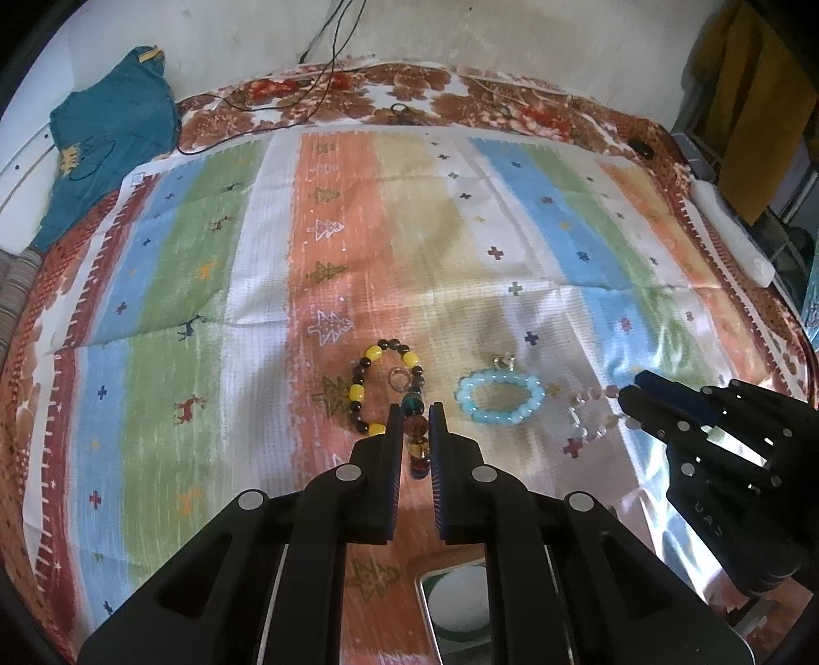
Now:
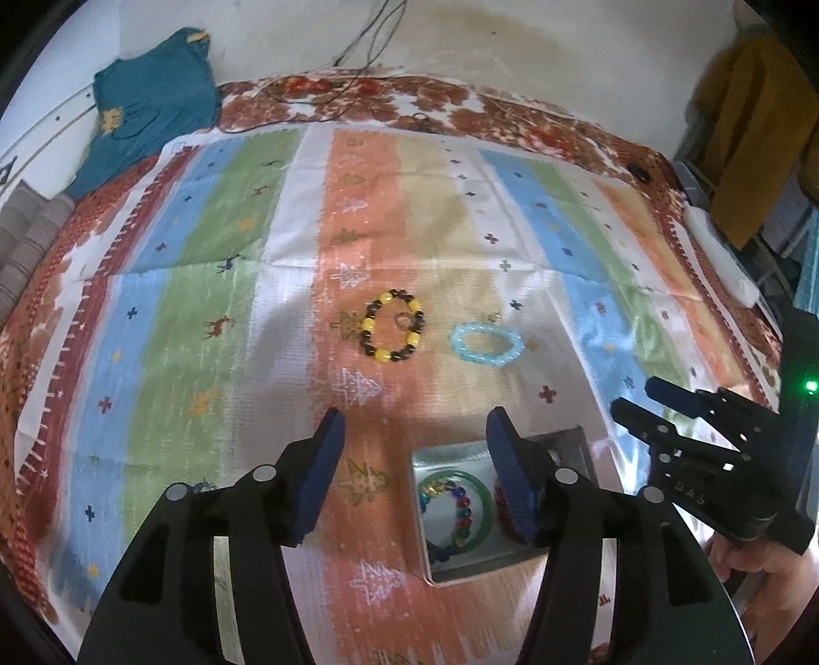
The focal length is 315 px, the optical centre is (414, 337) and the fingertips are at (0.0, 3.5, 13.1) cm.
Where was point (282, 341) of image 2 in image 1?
[259, 424]
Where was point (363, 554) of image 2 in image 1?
[380, 646]
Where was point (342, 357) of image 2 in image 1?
[330, 440]
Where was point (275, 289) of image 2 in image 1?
[244, 356]
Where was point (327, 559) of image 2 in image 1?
[344, 653]
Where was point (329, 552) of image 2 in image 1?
[346, 647]
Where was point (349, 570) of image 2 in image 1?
[368, 661]
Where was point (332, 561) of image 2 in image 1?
[350, 655]
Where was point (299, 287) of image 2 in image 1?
[271, 350]
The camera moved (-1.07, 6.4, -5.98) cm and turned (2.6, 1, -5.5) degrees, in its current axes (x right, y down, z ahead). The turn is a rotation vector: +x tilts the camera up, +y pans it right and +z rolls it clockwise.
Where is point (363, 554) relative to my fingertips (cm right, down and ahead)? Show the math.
Match in image 1: (380, 646)
Lens distortion: too large to triangulate
Depth ~ 19.3 cm
Right of the camera ~ -3.8 cm
Down from the camera ~ 16.3 cm
From the fingertips = (right, down, depth) - fingertips = (-3.8, 16.3, 19.3) - (0.0, 3.5, 13.1) = (-3.8, 12.8, 6.2) cm
Between the fingers? no
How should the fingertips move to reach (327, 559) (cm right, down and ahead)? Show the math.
Match in image 1: (344, 653)
Lens distortion: too large to triangulate
Depth ~ 18.3 cm
Right of the camera ~ -6.4 cm
Down from the camera ~ 16.3 cm
From the fingertips = (right, down, depth) - fingertips = (-6.4, 16.3, 18.3) - (0.0, 3.5, 13.1) = (-6.4, 12.8, 5.2) cm
Between the fingers? no
